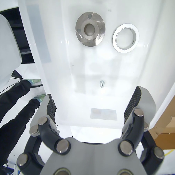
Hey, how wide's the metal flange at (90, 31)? 5.4 cm wide.
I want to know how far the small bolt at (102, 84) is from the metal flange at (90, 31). Looks like 11.5 cm.
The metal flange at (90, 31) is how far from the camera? Estimated at 14.4 cm.
